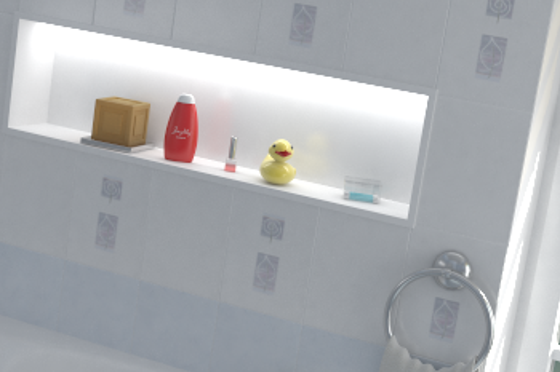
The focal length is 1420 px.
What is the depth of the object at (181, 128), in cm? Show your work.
Opposite edges: (187, 93), (177, 161)
Physical span ≈ 19.2 cm
Apparent span = √((187 − 177)² + (161 − 93)²) = 69 px
Distance = focal length × physical span / apparent span = 1420 × 19.2 / 69 = 395.1 cm
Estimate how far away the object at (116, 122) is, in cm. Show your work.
Opposite edges: (92, 122), (148, 122)
Physical span ≈ 15.8 cm
Apparent span = 148 − 92 = 56 px
Distance = focal length × physical span / apparent span = 1420 × 15.8 / 56 = 400.6 cm
